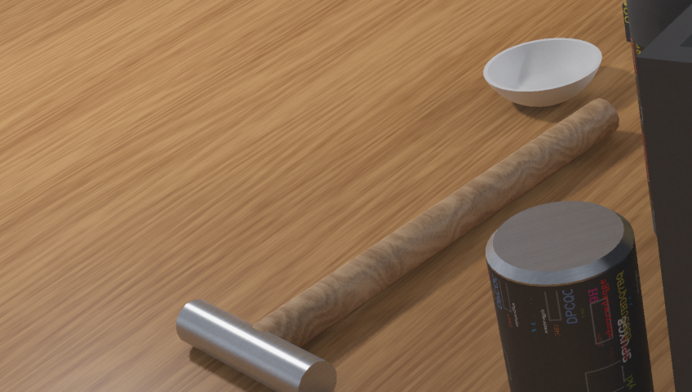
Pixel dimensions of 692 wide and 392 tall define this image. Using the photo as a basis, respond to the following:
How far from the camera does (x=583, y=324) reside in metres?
0.650

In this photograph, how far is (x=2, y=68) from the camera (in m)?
1.314

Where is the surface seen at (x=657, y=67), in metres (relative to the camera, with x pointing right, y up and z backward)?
(0.119, 0.049, -0.577)

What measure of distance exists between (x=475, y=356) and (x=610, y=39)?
0.389m

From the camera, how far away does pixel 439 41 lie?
117.6cm

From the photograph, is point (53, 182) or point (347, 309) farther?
point (53, 182)

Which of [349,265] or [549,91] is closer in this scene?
[349,265]

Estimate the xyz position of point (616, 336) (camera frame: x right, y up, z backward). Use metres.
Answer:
(0.118, -0.061, -0.658)

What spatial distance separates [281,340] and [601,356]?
214 mm

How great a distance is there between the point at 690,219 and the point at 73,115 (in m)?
0.691

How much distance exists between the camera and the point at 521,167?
0.931m

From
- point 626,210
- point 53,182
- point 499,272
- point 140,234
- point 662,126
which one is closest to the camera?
point 662,126

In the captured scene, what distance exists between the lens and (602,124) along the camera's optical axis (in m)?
0.969

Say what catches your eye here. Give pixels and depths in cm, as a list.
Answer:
- hammer (382, 264): 86.8 cm

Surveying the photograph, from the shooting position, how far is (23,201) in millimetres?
1080

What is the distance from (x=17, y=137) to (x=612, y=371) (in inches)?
25.50

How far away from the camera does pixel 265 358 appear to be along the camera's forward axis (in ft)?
2.638

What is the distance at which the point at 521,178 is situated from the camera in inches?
36.55
